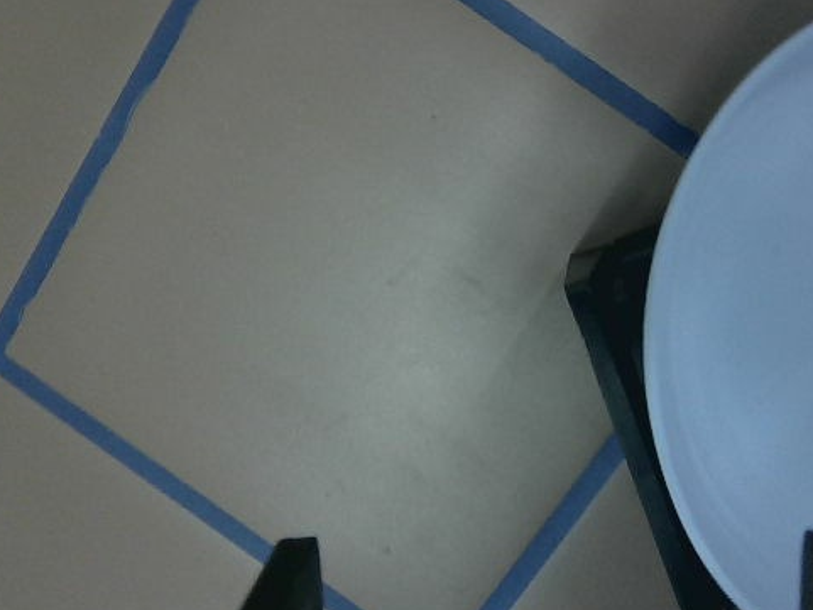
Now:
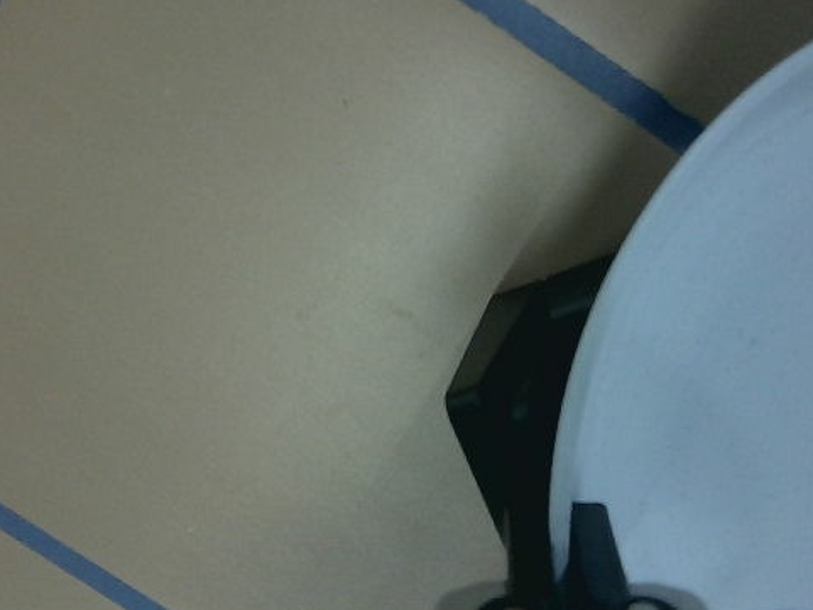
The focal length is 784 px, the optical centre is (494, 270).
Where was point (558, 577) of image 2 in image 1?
on the gripper
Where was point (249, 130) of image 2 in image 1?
[360, 138]
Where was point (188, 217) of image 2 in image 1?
[308, 204]
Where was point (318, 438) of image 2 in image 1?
[399, 382]
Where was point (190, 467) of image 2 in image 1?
[293, 408]
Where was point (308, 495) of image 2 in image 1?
[388, 431]
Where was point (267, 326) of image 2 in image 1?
[364, 291]
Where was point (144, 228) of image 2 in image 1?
[273, 213]
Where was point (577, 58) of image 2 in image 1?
[607, 85]
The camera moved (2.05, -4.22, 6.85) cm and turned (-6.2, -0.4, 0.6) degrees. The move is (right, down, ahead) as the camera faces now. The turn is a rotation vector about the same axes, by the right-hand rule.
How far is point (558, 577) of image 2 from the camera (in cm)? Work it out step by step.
Same point in image 1: it moves with the camera, so can't triangulate
Depth ≈ 13.8 cm
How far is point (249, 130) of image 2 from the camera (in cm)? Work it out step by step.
Same point in image 1: (360, 138)
Lens distortion: small
With the camera's turn undone = (360, 138) rotated by (6.2, 0.4, -0.6) degrees = (361, 50)
Shift in x = 361 − 249 = 112 px
Pixels from centre = 361 − 494 = -133 px
Depth = (focal length × move right − pixels from centre × move ahead) ÷ shift = (784 × 2.05 − (-133) × 6.85) ÷ 112 = (1607.2 − (-911.05)) ÷ 112 = 2518.25 ÷ 112 = 22.5 cm
